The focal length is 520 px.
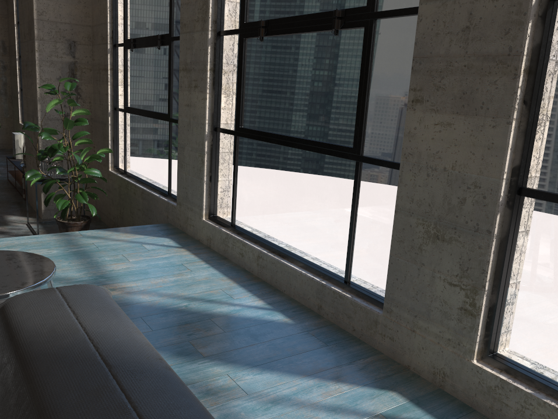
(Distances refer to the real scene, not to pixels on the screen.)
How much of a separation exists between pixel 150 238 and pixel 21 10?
3761 millimetres

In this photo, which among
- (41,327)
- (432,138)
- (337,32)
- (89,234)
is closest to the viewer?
(41,327)

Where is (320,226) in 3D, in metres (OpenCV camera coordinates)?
(0.21, 0.09, 2.68)

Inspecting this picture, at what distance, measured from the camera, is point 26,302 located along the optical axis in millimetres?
932

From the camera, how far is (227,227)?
3477 millimetres

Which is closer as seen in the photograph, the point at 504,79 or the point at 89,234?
the point at 504,79

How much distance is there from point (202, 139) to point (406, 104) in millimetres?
1795

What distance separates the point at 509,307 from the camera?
1.82m

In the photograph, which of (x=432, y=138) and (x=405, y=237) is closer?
(x=432, y=138)

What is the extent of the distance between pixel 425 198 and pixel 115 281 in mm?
1780

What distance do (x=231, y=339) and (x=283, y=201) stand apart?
930 millimetres

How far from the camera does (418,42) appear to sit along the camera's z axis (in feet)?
6.51

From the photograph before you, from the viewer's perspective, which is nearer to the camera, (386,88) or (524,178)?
(524,178)

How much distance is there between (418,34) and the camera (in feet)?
6.50

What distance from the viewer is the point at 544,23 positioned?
163 cm

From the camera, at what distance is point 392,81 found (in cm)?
220

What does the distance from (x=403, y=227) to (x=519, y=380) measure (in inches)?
27.3

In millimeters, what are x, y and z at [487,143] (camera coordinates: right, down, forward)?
(716, -225, 1771)

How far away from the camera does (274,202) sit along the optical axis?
302 centimetres

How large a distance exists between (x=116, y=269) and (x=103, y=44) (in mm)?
3151

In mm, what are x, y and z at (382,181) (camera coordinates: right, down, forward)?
(458, -125, 2293)

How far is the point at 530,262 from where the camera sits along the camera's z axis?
175 cm

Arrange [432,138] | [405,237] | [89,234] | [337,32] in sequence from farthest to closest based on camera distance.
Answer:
[89,234] > [337,32] > [405,237] > [432,138]
